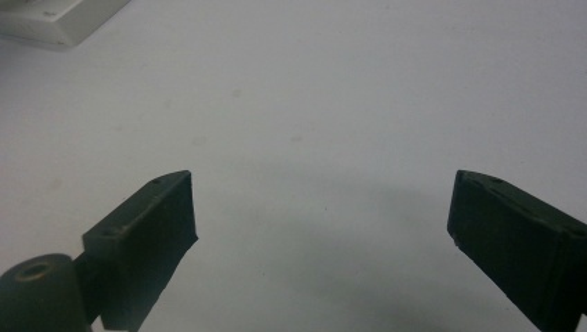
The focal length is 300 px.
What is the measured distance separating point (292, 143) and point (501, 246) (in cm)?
11.5

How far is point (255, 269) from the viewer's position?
13.4 cm

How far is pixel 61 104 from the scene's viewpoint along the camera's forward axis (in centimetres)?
22.5

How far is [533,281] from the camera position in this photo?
0.217 feet

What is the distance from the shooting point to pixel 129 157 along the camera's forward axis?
183 mm

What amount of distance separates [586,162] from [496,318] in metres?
0.091

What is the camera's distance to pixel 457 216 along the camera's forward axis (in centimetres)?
9.2

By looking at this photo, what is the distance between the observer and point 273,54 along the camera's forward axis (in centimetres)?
22.4

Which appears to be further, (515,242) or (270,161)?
(270,161)

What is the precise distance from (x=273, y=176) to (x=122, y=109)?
129mm

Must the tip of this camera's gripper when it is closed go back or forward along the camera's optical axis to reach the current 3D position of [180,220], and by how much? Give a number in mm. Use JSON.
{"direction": "back", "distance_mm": 27}

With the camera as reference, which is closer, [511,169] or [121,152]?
[511,169]

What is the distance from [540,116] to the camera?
0.522 feet

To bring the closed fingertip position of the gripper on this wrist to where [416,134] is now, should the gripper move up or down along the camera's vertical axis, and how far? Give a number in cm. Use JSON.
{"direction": "up", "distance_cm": 2.3}

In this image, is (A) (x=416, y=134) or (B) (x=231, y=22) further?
(B) (x=231, y=22)

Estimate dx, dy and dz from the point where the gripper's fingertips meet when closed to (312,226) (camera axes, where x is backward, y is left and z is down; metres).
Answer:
(-0.029, 0.000, 0.022)

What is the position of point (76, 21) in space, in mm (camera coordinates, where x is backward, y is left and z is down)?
(-264, 191, -128)

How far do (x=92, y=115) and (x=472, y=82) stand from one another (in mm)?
253

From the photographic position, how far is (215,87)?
0.211 m

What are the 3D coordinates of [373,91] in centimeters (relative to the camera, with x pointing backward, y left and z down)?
(-18.7, -5.0, -4.6)

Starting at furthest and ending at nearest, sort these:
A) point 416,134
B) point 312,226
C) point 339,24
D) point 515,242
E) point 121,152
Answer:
point 339,24 > point 121,152 > point 416,134 > point 312,226 > point 515,242

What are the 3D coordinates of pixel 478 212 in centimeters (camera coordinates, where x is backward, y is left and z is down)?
(-8.2, -5.1, 1.3)

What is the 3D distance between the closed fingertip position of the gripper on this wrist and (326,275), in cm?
4.4

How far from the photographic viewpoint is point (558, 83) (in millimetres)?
170

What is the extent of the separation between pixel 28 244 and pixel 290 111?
0.159m

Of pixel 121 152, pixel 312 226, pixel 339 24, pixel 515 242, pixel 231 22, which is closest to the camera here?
pixel 515 242

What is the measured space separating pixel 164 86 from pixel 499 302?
23.1 cm
